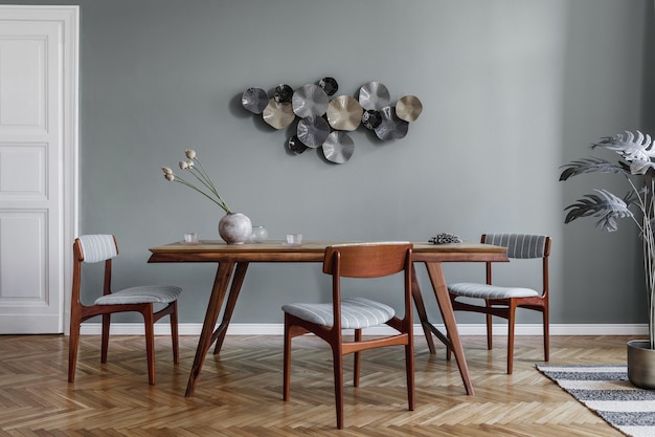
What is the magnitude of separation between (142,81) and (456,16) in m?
2.37

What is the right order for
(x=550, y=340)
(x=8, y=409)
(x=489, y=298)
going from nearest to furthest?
(x=8, y=409), (x=489, y=298), (x=550, y=340)

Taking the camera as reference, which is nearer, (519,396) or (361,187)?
(519,396)

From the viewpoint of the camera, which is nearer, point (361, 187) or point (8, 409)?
point (8, 409)

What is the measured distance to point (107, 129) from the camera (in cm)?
451

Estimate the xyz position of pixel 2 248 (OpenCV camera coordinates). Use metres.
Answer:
(-2.37, 0.22, 4.48)

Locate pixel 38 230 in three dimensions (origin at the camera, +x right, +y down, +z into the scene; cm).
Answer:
(-212, 8, 450)

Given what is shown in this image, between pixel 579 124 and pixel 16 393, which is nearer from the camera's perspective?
pixel 16 393

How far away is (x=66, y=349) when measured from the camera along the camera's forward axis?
4.02 m

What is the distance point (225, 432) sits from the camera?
2477 millimetres

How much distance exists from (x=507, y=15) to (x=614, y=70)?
90cm

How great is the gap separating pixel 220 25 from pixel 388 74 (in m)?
1.30

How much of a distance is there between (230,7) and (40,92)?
1.53 meters

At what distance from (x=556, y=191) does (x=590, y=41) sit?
1144mm

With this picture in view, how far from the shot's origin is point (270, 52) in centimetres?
455

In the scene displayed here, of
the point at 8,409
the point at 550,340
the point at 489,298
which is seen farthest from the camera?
the point at 550,340

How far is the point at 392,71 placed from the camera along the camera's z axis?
15.0ft

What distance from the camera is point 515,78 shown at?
15.0 ft

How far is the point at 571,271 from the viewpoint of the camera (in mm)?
4594

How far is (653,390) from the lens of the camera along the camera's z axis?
303 cm

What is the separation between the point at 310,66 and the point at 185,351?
2210 millimetres

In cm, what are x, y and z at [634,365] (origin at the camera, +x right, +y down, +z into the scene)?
(154, 74, 309)

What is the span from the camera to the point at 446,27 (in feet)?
15.0
